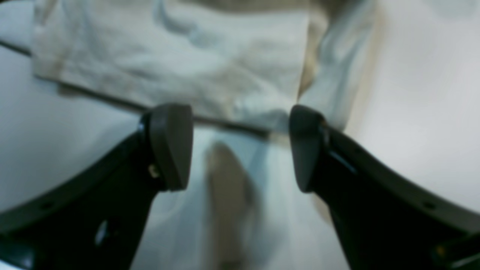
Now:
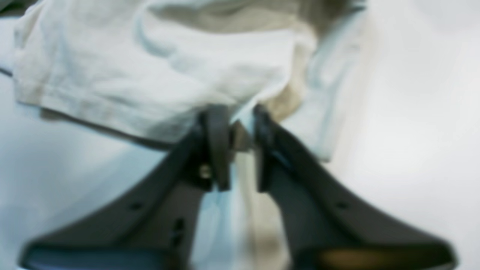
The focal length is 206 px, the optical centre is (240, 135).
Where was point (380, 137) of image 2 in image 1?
[395, 105]
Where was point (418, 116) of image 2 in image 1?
[432, 85]
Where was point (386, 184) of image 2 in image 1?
[400, 152]
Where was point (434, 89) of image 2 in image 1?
[448, 59]
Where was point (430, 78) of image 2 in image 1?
[444, 49]
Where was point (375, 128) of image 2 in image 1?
[391, 97]
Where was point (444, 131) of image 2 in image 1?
[458, 100]
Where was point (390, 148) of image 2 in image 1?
[405, 117]
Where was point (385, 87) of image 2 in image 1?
[400, 57]
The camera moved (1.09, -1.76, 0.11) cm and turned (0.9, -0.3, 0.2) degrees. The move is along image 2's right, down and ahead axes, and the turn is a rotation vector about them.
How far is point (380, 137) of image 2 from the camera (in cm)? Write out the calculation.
Same point in image 1: (395, 105)
Lens distortion: small
With the camera's turn undone = (395, 105) rotated by (-0.9, 0.3, -0.2) degrees = (396, 108)
Shift in y = 108 − 137 = -29 px
Pixels from centre = 108 − 135 = -27 px
Depth = (focal length × move down − pixels from centre × move ahead) / shift = (206 × (-1.76) − (-27) × 0.11) / (-29) = (-362.56 − (-2.97)) / (-29) = -359.59 / (-29) = 12.4 cm
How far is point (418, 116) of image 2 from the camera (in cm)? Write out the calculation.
Same point in image 1: (432, 85)
Lens distortion: small
With the camera's turn undone = (432, 85) rotated by (-0.9, 0.3, -0.2) degrees = (433, 88)
Shift in y = 88 − 116 = -28 px
Pixels from centre = 88 − 135 = -47 px
Depth = (focal length × move down − pixels from centre × move ahead) / shift = (206 × (-1.76) − (-47) × 0.11) / (-28) = (-362.56 − (-5.17)) / (-28) = -357.39 / (-28) = 12.8 cm
